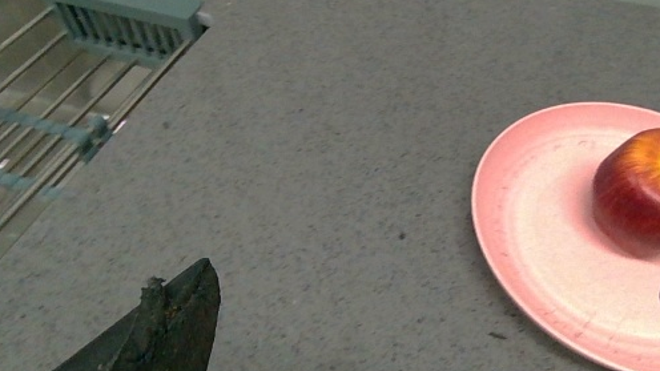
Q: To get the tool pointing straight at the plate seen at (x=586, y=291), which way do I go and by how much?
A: 12.3 centimeters right / 17.2 centimeters down.
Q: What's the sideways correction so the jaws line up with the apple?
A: 15.8 centimeters right.
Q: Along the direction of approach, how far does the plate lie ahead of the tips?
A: 18.8 centimeters.
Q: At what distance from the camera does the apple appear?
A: 32.3 centimeters.
